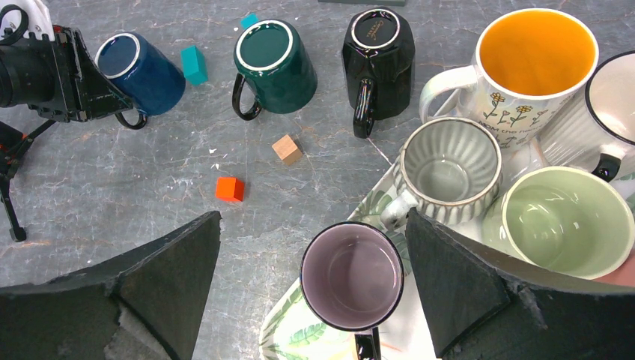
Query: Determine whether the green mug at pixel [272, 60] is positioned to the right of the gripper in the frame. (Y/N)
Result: N
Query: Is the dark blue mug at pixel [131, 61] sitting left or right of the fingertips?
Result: Left
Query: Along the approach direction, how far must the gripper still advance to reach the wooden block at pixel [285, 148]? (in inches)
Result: 7.9in
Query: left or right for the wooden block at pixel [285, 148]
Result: Left
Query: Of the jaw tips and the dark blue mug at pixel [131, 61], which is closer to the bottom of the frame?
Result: The jaw tips
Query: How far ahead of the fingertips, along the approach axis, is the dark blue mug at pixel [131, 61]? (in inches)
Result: 11.6in
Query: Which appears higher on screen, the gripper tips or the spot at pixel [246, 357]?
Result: The gripper tips
